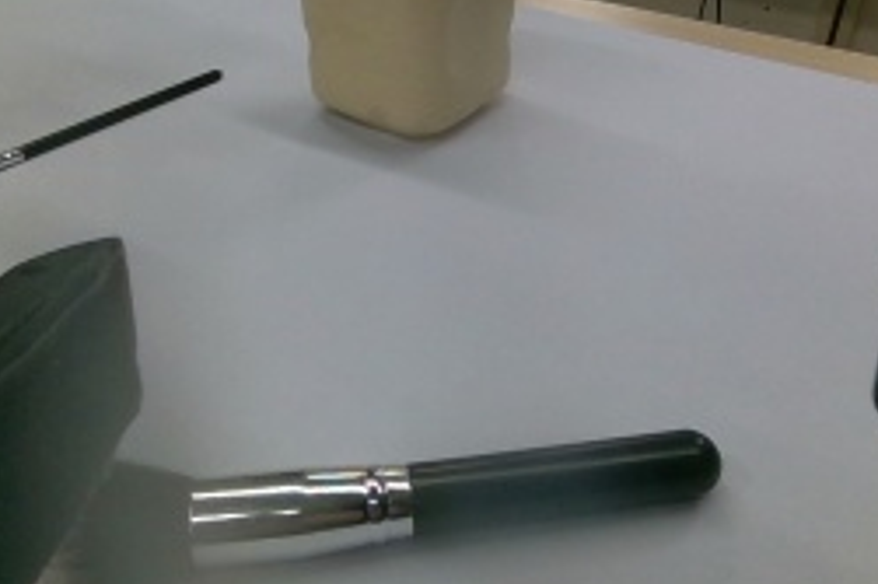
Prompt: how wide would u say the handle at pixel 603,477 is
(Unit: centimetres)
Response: 1.5 centimetres.

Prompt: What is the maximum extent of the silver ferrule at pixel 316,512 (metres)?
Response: 0.051 metres.

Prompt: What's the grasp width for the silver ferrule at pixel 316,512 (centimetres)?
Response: 2.0 centimetres.

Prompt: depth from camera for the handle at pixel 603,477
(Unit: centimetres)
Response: 18.5 centimetres.

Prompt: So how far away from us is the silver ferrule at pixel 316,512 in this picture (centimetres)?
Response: 17.7 centimetres.

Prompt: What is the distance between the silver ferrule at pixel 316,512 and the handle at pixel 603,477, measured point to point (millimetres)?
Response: 69 millimetres.

